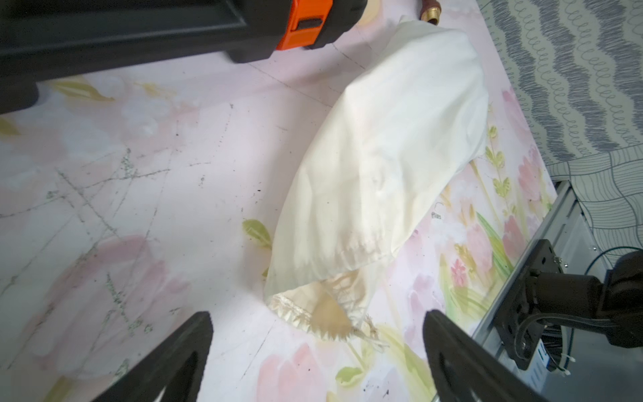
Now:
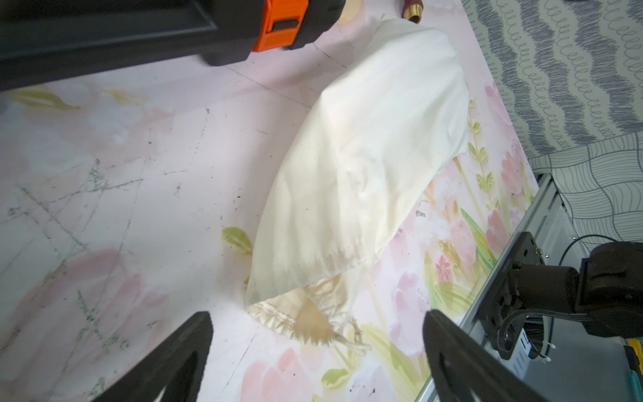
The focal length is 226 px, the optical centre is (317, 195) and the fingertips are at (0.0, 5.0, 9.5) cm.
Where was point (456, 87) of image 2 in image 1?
[476, 89]
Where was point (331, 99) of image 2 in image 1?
[354, 96]
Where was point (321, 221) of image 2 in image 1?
[342, 215]
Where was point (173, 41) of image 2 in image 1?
[202, 37]
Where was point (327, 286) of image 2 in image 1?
[345, 282]
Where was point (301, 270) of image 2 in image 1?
[321, 263]
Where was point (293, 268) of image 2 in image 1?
[313, 260]
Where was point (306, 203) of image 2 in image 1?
[328, 197]
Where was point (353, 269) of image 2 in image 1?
[372, 265]
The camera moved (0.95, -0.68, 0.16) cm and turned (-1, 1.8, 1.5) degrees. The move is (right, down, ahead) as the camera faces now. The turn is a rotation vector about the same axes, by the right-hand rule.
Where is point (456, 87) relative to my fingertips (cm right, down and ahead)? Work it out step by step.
Match in image 1: (476, 89)
Lens distortion: small
Corrected for the turn = (476, 89) rotated by (1, -1.8, -1.5) degrees = (464, 82)
Disparity in x = 464 - 456 = 8 px, too small to triangulate
Depth ≈ 23.9 cm
Right of the camera ≈ 14.8 cm
Down from the camera ≈ -10.7 cm
From the fingertips = (right, down, depth) - fingertips = (14.8, -10.7, 23.9) - (0.0, 5.0, 9.5) = (14.8, -15.7, 14.4) cm
Between the fingers? no
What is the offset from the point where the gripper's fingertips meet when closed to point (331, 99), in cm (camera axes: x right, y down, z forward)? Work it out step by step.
Match in image 1: (354, 96)
Lens distortion: small
Corrected for the turn = (354, 96) rotated by (1, -1.8, -1.5) degrees = (344, 91)
Disparity in x = 344 - 331 = 13 px
Pixels from centre = 344 - 317 = 27 px
Depth = (focal length · move right - pixels from centre · move ahead) / disparity = (226 · 0.95 - 27 · 0.16) / 13 = (214.7 - 4.32) / 13 = 210.38 / 13 = 16.2 cm
Right of the camera ≈ 1.0 cm
Down from the camera ≈ -6.4 cm
From the fingertips = (right, down, depth) - fingertips = (1.0, -6.4, 16.2) - (0.0, 5.0, 9.5) = (1.0, -11.4, 6.7) cm
Between the fingers? no
